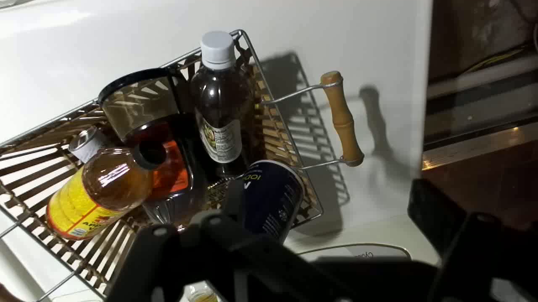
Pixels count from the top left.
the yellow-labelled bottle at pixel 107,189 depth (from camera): 30.9 cm.
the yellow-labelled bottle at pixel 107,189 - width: 6.5 cm.
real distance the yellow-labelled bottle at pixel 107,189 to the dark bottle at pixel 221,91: 15.1 cm.
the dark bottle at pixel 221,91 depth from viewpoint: 29.5 cm.
